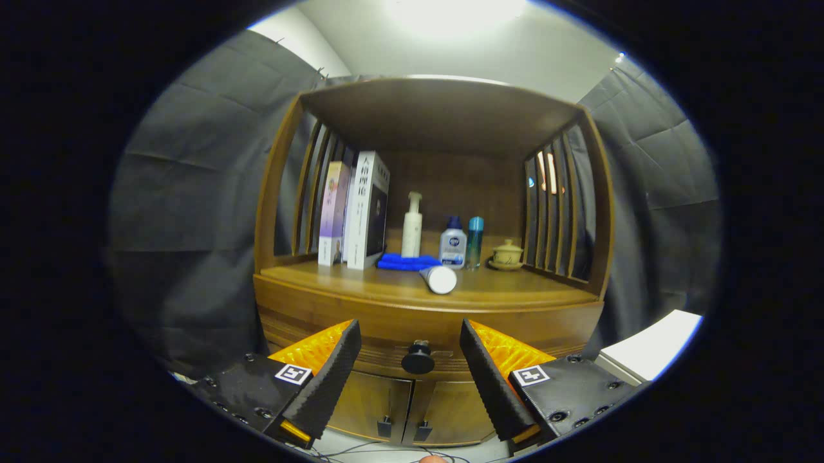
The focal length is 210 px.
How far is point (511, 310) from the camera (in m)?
0.23
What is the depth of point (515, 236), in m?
0.57
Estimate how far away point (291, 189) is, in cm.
74.2
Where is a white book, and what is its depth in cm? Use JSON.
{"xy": [367, 224], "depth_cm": 39.7}
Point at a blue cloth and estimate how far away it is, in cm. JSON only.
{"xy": [393, 262], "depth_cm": 41.6}
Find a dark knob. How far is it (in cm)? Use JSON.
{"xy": [419, 364], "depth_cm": 18.1}
